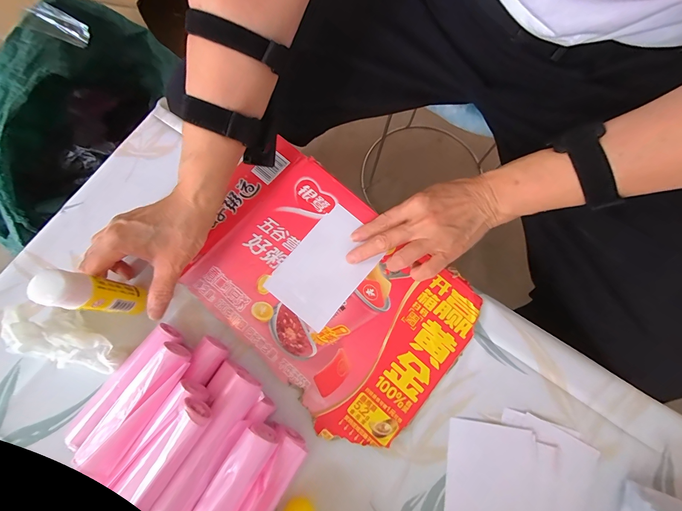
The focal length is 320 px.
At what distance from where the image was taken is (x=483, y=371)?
326mm

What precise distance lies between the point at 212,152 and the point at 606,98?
1.242 ft

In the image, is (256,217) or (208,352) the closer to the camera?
(208,352)

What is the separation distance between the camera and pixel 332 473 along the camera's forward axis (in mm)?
300

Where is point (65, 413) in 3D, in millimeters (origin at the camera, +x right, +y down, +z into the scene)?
(-265, 153, 304)

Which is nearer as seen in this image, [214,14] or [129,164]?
[214,14]

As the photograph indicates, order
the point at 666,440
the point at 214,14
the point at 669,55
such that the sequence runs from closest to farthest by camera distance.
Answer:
the point at 214,14 < the point at 669,55 < the point at 666,440

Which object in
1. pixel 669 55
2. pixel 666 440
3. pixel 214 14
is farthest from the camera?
pixel 666 440

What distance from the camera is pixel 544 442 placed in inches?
12.14

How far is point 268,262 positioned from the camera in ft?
1.14

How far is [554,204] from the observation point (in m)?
0.28

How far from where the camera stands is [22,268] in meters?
0.34

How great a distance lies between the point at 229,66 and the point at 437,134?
0.76 m

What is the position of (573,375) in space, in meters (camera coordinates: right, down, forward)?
(0.242, 0.125, 0.328)

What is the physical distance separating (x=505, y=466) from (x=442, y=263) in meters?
0.21

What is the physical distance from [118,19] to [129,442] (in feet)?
1.81

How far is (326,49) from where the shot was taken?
1.312 ft

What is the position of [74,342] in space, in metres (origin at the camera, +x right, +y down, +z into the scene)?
(-0.237, 0.078, 0.281)

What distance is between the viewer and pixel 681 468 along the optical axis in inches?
12.01

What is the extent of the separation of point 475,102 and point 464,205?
0.578ft

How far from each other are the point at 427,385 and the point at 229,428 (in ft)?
0.62

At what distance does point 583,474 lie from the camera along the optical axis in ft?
1.00
